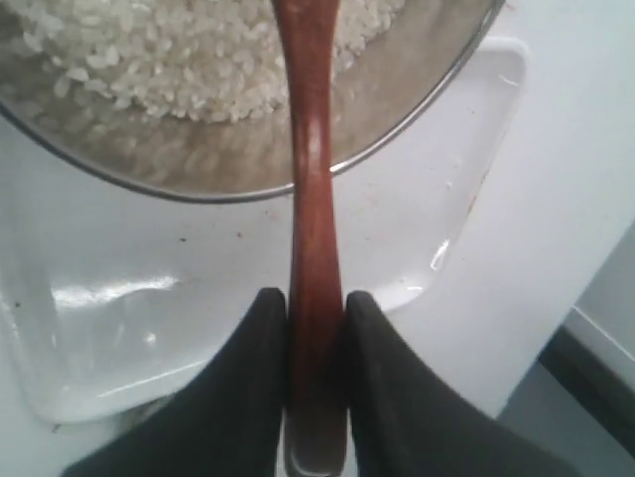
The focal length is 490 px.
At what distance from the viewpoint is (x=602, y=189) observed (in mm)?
421

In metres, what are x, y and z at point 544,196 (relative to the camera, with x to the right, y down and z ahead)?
(0.174, -0.014, 0.376)

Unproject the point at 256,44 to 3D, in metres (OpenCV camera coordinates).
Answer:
(-0.017, -0.049, 0.140)

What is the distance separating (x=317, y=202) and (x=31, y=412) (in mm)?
221

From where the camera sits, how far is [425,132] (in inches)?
10.34

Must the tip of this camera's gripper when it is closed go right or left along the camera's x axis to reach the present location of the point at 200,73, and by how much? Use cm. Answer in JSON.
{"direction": "left", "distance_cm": 3.2}

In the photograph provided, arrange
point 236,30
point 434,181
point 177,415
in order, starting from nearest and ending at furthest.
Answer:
point 177,415, point 236,30, point 434,181

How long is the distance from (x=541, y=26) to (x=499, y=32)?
31mm

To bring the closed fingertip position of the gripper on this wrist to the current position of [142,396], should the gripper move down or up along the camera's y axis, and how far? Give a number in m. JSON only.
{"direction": "down", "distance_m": 0.066}

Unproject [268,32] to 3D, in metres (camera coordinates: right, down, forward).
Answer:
(-0.014, -0.052, 0.140)

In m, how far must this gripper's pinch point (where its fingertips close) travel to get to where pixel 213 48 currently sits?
0.084

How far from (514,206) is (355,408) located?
302mm

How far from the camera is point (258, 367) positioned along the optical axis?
9.3cm

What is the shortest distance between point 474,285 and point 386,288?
0.353 ft

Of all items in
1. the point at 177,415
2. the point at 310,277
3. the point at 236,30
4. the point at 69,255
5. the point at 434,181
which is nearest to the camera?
the point at 177,415

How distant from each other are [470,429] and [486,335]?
1.450 feet

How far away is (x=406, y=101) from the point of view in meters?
0.157

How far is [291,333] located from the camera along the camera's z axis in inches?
4.19

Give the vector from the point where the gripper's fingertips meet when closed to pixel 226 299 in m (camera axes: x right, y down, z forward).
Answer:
(-0.047, 0.013, 0.140)

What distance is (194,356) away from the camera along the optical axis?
0.274m

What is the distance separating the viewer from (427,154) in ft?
0.901

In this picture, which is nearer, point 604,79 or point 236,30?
point 236,30

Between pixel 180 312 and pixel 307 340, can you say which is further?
pixel 180 312

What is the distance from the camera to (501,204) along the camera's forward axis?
0.351 m

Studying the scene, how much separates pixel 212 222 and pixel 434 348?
0.930ft

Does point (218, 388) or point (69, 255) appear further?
point (69, 255)

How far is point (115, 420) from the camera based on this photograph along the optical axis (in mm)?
275
